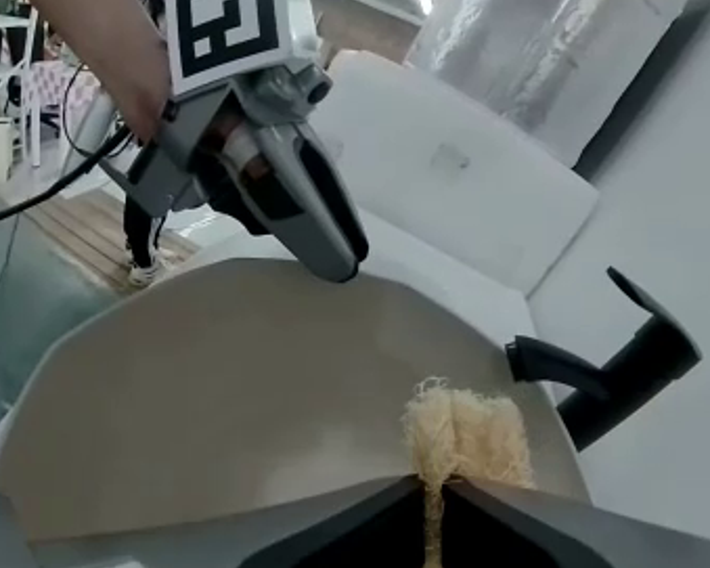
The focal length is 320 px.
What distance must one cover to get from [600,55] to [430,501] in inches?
26.91

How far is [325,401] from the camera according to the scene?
0.223 metres

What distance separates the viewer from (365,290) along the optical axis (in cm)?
23.4

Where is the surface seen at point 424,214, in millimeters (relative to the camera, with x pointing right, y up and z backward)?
(118, 124, -546)

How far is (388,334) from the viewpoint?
232 mm

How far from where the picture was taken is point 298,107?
18.6 centimetres

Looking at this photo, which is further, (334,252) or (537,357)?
(334,252)

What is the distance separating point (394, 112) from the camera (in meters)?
0.501

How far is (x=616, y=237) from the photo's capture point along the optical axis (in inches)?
14.00

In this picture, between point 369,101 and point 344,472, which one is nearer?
point 344,472

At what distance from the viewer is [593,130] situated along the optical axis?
44.3cm

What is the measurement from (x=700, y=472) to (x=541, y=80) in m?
0.605

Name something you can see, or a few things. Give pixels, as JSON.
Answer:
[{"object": "sponge", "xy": [455, 430]}]

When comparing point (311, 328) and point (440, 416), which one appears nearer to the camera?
point (440, 416)

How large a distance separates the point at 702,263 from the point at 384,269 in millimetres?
377

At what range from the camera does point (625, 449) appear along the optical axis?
7.65 inches

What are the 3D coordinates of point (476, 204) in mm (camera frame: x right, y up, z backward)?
(203, 142, -511)

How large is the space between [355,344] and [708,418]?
291 millimetres
